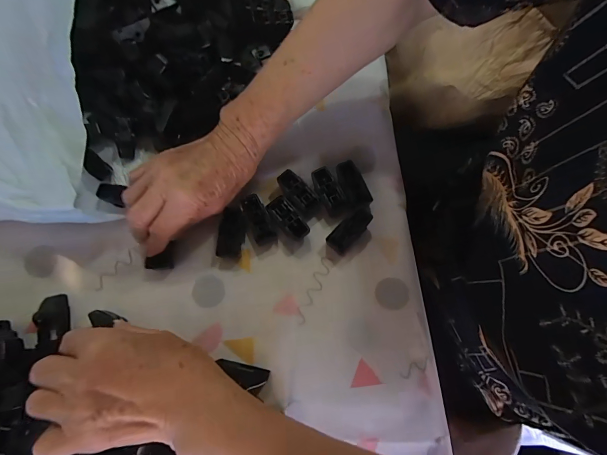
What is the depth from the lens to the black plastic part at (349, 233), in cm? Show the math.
Opposite edges: (331, 248), (370, 209)
Physical size across the view ≈ 5.6 cm
Size in the image = √((370 - 331)² + (248 - 209)²) = 55 px
Focal length ≈ 320 px
Distance from the camera = focal length · physical size / size in the image = 320 · 5.6 / 55 = 32.6 cm
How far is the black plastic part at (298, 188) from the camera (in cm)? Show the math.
Opposite edges: (281, 173), (312, 208)
Physical size across the view ≈ 4.9 cm
Size in the image = √((312 - 281)² + (208 - 173)²) = 47 px
Distance from the camera = focal length · physical size / size in the image = 320 · 4.9 / 47 = 33.4 cm
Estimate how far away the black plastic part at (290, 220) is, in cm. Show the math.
Opposite edges: (272, 200), (303, 239)
Physical size across the view ≈ 5.0 cm
Size in the image = √((303 - 272)² + (239 - 200)²) = 50 px
Distance from the camera = focal length · physical size / size in the image = 320 · 5.0 / 50 = 32.0 cm
